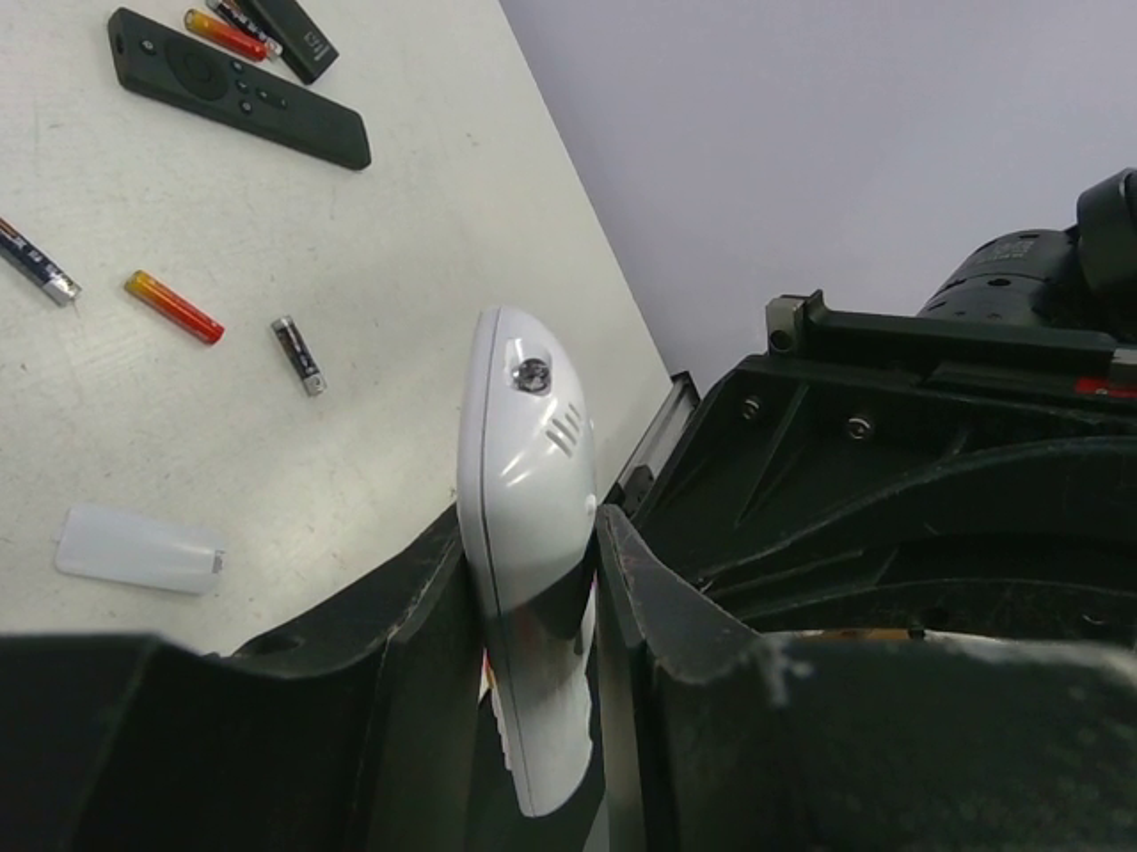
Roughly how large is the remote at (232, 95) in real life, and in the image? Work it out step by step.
True size ~ 15.0 cm
Endpoints: (110, 41), (371, 158)
Size in pixels = sqrt((371 - 110)**2 + (158 - 41)**2) = 286 px
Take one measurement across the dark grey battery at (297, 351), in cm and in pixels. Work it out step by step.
True size ~ 4.4 cm
Endpoints: (279, 318), (320, 393)
Size in pixels = sqrt((320 - 279)**2 + (393 - 318)**2) = 85 px
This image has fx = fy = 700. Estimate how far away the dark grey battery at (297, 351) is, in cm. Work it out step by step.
Distance = focal length * true size / size in pixels = 700 * 4.4 / 85 = 36.2 cm
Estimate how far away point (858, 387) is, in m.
0.168
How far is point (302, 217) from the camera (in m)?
0.400
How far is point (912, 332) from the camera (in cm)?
17.4
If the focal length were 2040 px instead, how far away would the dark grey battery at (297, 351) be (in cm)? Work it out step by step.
Distance = focal length * true size / size in pixels = 2040 * 4.4 / 85 = 105.6 cm
